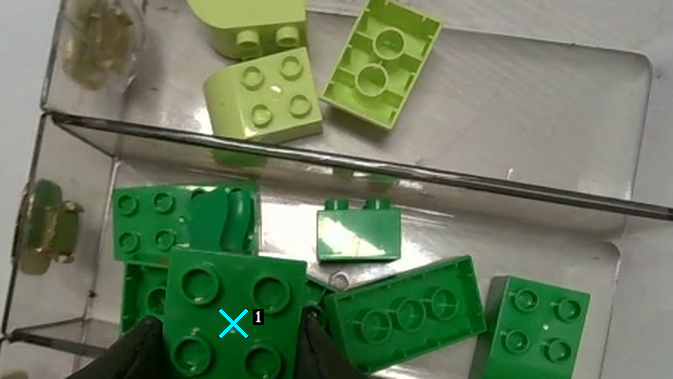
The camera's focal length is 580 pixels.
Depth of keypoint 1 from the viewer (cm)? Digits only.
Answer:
13.5
